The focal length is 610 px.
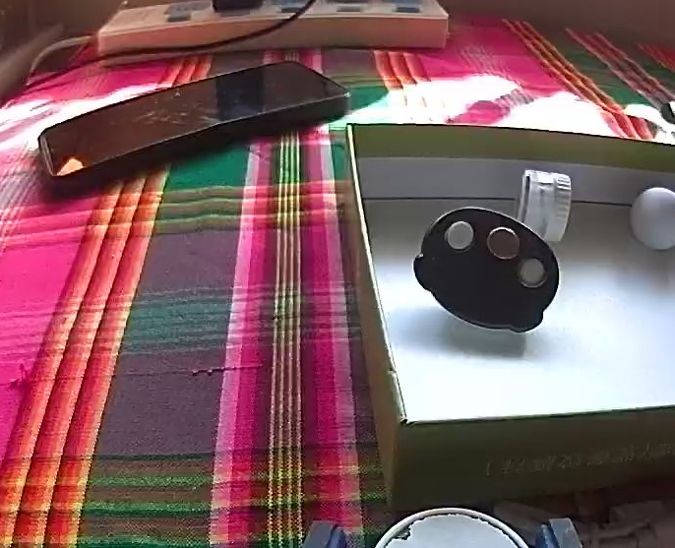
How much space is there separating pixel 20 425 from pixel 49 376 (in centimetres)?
2.0

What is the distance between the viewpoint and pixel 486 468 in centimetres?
13.2

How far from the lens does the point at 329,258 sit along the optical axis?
0.226 meters

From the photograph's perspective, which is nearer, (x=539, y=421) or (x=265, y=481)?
(x=539, y=421)

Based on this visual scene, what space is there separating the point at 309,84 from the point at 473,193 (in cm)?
13.1

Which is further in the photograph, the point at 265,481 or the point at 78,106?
the point at 78,106

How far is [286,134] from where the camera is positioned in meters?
0.306

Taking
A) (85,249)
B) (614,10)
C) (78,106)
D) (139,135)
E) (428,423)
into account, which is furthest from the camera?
(614,10)

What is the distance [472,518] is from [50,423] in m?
0.130

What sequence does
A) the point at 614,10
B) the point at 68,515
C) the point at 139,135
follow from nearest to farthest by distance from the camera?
the point at 68,515
the point at 139,135
the point at 614,10

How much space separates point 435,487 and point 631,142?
0.600 ft

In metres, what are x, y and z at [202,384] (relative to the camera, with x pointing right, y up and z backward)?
(-0.042, -0.032, -0.179)

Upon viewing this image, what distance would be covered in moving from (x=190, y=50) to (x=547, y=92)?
9.84 inches

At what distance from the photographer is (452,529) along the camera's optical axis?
10.7 centimetres

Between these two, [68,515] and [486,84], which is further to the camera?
[486,84]

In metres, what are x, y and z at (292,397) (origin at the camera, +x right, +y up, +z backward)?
(-0.013, -0.036, -0.175)

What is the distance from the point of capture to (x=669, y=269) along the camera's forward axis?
223 millimetres

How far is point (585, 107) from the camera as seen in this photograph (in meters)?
0.355

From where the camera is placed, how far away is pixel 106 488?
0.151 meters

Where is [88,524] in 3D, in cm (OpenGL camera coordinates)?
(-6.9, -6.2, -14.2)

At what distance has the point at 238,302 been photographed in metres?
0.208

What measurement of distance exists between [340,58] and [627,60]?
0.261 metres

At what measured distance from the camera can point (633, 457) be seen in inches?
5.28
